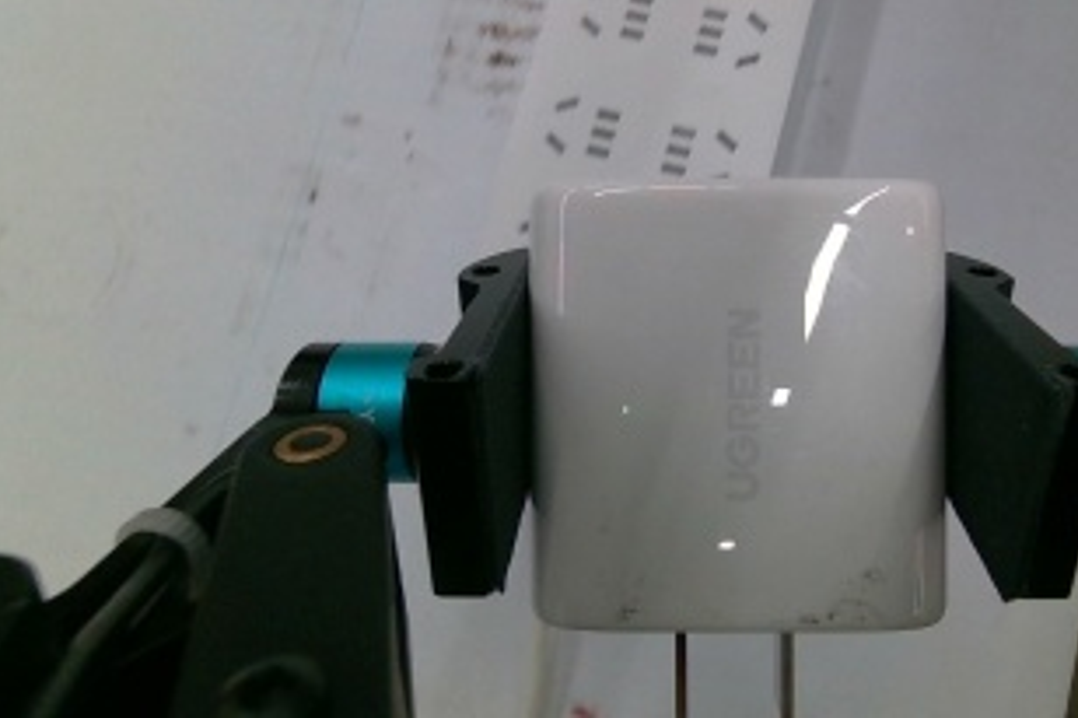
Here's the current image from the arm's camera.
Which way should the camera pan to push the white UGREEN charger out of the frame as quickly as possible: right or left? Left.
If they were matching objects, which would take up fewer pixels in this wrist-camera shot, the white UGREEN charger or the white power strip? The white power strip.
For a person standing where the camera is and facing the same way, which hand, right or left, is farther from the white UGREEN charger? Left.
